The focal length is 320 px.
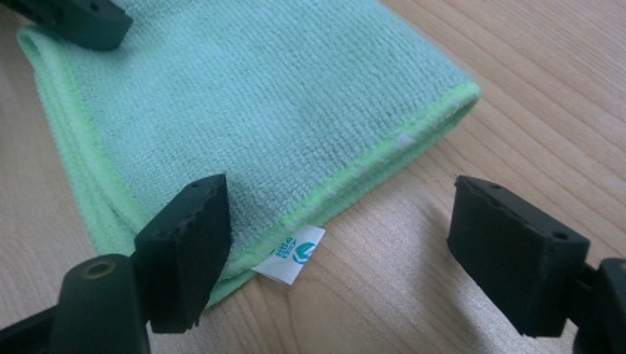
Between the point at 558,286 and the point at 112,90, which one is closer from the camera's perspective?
the point at 558,286

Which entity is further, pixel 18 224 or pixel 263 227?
pixel 18 224

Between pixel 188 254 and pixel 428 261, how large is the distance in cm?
7.6

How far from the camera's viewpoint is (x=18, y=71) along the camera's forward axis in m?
0.146

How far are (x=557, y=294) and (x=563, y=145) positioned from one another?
0.080m

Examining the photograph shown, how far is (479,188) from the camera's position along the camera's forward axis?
3.15 inches

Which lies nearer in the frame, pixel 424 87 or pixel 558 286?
pixel 558 286

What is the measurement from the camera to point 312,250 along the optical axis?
4.02 inches

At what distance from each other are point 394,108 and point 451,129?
28mm

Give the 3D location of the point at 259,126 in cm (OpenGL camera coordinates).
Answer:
(-1.6, 1.5, -9.6)

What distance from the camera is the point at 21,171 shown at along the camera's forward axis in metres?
0.125

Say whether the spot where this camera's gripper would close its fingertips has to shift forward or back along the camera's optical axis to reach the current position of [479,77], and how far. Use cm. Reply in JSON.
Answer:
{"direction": "forward", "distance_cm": 2.0}

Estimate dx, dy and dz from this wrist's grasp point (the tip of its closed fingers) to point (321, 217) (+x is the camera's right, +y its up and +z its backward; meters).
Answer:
(-0.006, -0.007, 0.004)

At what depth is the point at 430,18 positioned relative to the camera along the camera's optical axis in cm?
14.6

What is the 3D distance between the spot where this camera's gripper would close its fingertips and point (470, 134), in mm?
57

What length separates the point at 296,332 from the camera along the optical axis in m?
0.099

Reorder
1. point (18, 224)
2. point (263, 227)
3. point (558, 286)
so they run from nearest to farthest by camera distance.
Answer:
point (558, 286) → point (263, 227) → point (18, 224)

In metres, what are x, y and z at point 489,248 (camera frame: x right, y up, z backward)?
(0.042, -0.017, -0.075)

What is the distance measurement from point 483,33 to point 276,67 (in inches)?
3.95

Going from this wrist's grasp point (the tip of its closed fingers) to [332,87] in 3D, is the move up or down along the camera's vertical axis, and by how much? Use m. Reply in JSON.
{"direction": "up", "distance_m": 0.033}

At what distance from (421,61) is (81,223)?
128 mm

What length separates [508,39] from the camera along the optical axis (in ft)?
0.457

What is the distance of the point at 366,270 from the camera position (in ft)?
0.345

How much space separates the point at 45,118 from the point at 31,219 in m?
0.045

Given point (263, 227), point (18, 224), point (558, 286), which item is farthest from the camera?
point (18, 224)

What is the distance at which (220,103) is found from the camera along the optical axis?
0.101 m

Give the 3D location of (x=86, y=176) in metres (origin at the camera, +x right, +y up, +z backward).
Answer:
(-0.070, 0.000, -0.099)
